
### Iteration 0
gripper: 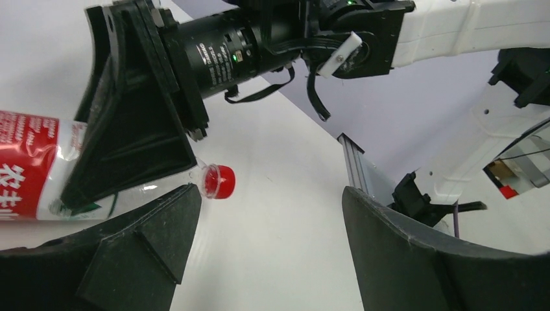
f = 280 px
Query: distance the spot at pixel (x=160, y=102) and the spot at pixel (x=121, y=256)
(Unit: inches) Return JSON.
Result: {"value_in": 4.4}
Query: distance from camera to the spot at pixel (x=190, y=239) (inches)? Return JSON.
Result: {"value_in": 5.2}
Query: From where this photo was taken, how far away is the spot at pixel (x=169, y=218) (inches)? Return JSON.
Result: {"value_in": 4.3}
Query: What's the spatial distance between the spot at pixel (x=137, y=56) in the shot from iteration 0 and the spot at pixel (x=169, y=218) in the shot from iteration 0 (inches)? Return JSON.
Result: {"value_in": 3.7}

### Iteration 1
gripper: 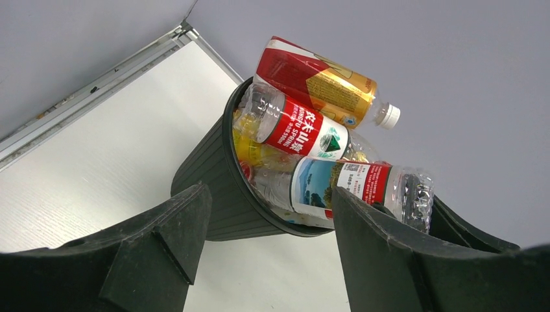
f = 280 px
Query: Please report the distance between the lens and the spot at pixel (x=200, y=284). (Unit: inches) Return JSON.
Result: {"value_in": 19.8}
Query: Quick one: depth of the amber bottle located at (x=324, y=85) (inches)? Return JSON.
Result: {"value_in": 13.1}
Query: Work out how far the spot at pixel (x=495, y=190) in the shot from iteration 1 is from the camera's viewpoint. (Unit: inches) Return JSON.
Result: {"value_in": 27.6}

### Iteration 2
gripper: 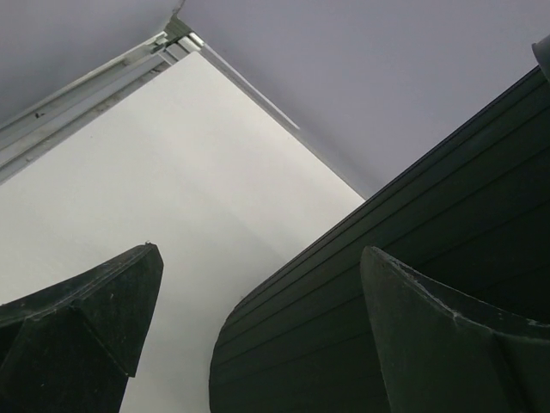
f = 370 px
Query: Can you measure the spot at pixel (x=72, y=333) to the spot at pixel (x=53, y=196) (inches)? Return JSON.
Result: {"value_in": 8.6}
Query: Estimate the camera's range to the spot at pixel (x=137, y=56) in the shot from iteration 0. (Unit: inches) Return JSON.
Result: {"value_in": 5.9}
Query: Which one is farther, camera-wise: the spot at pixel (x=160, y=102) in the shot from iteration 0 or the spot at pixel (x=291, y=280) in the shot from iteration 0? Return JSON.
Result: {"value": "spot at pixel (x=291, y=280) in the shot from iteration 0"}
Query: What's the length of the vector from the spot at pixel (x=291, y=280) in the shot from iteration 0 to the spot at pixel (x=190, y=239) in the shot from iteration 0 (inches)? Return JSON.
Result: {"value_in": 8.9}
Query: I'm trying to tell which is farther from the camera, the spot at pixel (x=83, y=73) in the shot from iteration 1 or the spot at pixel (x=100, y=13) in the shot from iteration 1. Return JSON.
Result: {"value": "spot at pixel (x=83, y=73) in the shot from iteration 1"}
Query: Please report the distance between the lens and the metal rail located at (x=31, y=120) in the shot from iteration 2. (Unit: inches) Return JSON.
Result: {"value_in": 12.4}
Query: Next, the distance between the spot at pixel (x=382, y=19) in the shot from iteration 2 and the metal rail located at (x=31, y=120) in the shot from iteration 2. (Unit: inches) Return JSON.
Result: {"value_in": 14.2}
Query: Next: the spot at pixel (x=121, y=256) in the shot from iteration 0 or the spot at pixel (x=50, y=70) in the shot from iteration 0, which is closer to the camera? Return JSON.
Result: {"value": "spot at pixel (x=121, y=256) in the shot from iteration 0"}
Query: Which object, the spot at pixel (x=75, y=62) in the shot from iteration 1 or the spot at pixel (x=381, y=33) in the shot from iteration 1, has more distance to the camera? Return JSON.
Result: {"value": "spot at pixel (x=381, y=33) in the shot from iteration 1"}
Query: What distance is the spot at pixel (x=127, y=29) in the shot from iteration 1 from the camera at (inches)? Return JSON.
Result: {"value_in": 19.7}
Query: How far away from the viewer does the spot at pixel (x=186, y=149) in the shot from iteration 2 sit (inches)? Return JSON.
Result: {"value_in": 14.4}
